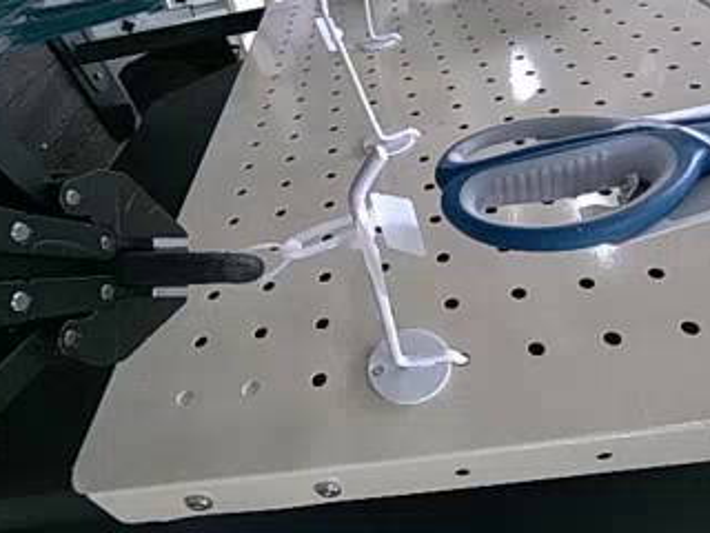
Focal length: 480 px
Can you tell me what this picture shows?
A black robotic gripper reaches toward a pale, perforated board fitted with white wire hooks, with part of a pair of scissors at the right.

Quick one: depth of the hook at column 384, row 298? I need it in centimeters.
Approximately 16.8 centimetres.

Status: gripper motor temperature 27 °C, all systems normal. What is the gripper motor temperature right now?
27 °C

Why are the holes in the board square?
They aren't square; they're round.

Which is farther away in this picture, the surface at column 191, row 407 or the surface at column 480, row 74?
The surface at column 480, row 74.

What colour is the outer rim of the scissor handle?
The outer rim of the scissor handle is blue.

how far between the surface at column 69, row 385 and the hook at column 384, row 298
I need it in centimeters.
Approximately 17.4 centimetres.

